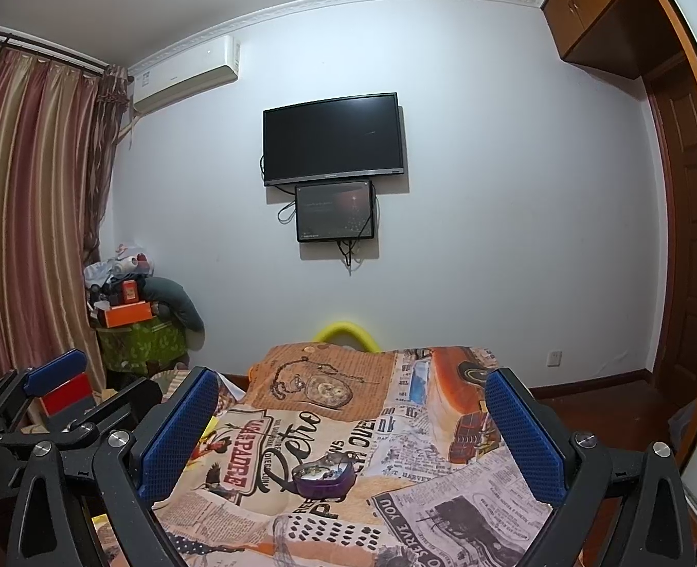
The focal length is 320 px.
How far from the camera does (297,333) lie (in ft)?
5.759

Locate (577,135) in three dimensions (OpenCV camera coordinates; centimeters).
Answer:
(130.4, -83.9, 131.8)

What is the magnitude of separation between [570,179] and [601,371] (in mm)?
1197

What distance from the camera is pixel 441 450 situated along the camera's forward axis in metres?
0.532

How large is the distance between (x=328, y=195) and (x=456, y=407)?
1.156 meters

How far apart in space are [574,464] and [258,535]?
41.8cm

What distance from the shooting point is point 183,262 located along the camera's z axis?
1.815 metres

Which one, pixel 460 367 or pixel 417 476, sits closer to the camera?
pixel 417 476

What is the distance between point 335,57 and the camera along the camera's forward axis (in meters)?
1.487

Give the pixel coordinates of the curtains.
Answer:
[14, 210]

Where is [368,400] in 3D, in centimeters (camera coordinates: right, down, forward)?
(5.2, 31.5, 81.5)

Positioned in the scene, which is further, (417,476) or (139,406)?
(417,476)

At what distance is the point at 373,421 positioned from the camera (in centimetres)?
64.2

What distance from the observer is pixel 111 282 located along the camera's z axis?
4.830 ft

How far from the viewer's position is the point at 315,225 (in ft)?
5.154

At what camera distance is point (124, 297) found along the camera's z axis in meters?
1.407

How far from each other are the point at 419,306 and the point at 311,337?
0.613 meters

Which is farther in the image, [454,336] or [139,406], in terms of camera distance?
[454,336]
